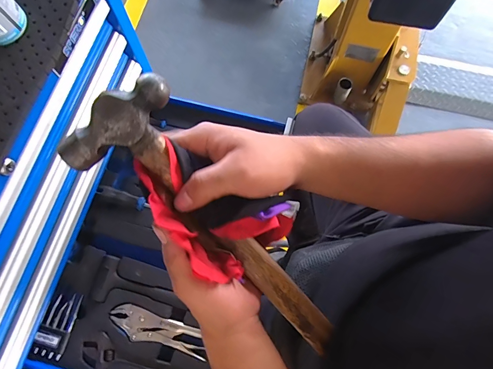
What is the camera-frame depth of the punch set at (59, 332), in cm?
63.6
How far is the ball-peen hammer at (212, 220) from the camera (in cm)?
29.5
